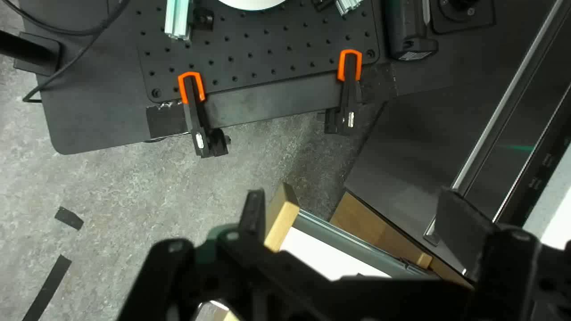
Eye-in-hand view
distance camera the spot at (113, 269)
1.216 m
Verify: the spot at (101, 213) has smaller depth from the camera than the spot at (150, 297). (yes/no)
no
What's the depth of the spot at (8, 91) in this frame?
1.158 m
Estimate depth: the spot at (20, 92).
1.160 m
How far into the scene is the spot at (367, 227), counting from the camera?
0.795 m
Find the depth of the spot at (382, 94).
0.455 m
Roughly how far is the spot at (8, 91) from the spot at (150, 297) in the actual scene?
1.459 m
